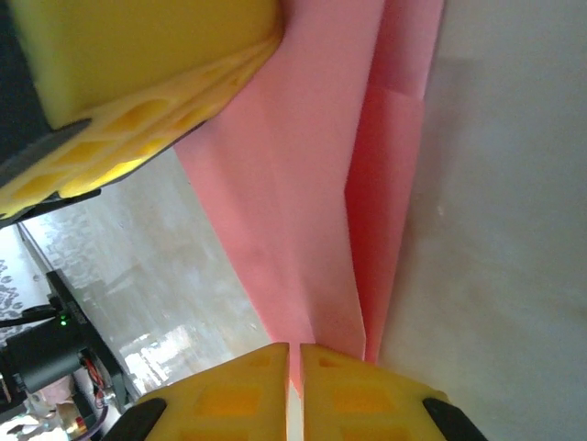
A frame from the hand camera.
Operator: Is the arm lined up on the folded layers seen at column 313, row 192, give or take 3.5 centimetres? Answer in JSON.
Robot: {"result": false}
